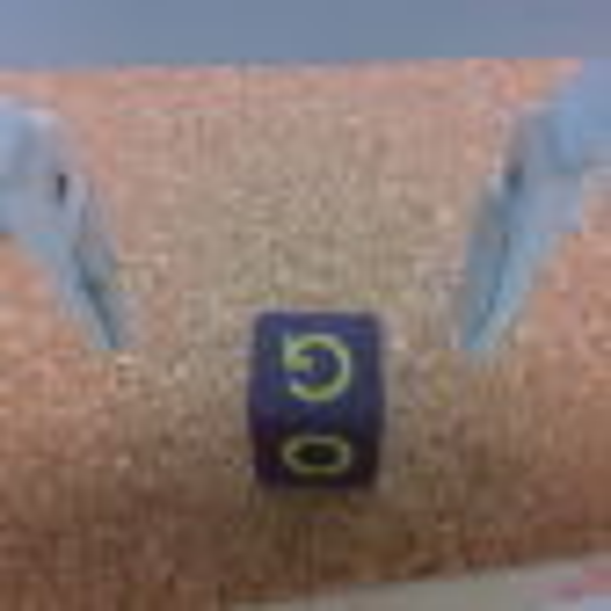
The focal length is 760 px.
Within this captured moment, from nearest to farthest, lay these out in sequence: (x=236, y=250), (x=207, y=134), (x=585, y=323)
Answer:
(x=585, y=323), (x=236, y=250), (x=207, y=134)

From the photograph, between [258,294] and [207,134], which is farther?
[207,134]

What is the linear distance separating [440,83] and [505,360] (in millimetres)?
144

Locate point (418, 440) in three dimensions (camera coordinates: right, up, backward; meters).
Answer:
(0.031, -0.040, -0.227)

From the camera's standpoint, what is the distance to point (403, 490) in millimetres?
217

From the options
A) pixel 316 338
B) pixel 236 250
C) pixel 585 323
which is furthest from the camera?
pixel 236 250

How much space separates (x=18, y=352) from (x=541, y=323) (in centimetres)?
17.0

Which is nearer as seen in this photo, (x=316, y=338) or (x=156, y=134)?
(x=316, y=338)

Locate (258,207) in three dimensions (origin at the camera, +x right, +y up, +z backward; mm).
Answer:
(-20, 37, -287)

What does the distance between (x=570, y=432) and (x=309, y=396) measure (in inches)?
3.34

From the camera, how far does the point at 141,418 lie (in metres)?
0.232

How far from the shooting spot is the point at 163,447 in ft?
0.741

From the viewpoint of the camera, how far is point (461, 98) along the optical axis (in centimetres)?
32.6

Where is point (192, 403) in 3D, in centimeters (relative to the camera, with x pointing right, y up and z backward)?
(-3.7, -3.0, -23.5)

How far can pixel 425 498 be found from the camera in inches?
8.50

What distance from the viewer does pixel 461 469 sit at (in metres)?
0.221

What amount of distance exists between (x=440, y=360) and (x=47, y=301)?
132 millimetres

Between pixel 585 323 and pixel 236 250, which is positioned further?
pixel 236 250

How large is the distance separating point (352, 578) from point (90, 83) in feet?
0.778

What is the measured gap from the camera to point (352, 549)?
207 millimetres

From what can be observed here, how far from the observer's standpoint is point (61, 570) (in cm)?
20.4

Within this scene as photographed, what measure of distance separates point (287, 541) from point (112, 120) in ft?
0.635

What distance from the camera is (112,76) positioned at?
33.6 centimetres
